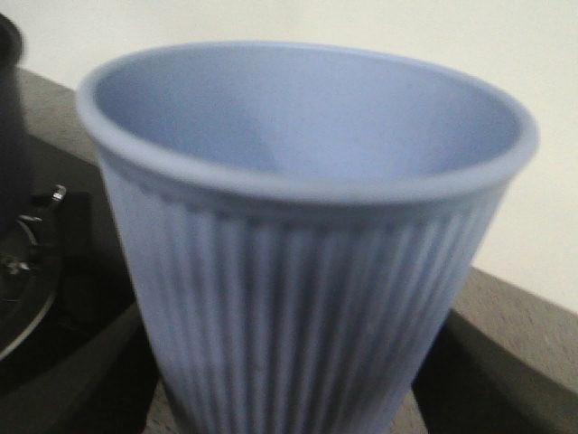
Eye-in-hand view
The camera is separated from the spot at pixel (40, 411) by 6.8 cm.
distance from the spot at pixel (365, 296) to the spot at pixel (77, 216) is roughly 25.0 cm
Taking depth into account, the spot at pixel (237, 14) and the spot at pixel (438, 170) are 34.2 cm apart.
Measured from the camera, the closer of the spot at pixel (237, 14) and the spot at pixel (438, 170) is the spot at pixel (438, 170).
For the spot at pixel (77, 216) versus the spot at pixel (549, 104), the deeper object is the spot at pixel (549, 104).
The depth of the spot at pixel (219, 376) is 7.5 cm.
Seen from the camera, the spot at pixel (365, 296) lies at a depth of 6.2 cm.
